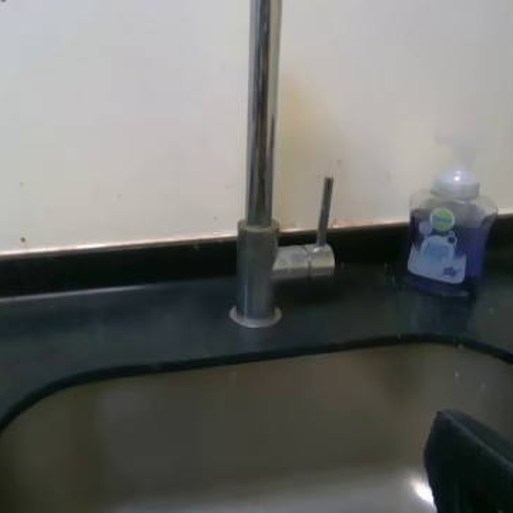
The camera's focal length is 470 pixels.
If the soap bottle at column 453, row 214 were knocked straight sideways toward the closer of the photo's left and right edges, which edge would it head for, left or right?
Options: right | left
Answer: right
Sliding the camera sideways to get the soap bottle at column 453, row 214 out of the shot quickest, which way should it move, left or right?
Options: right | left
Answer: left
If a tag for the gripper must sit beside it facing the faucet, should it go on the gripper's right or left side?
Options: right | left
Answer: right
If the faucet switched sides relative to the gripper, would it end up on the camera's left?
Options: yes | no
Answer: yes
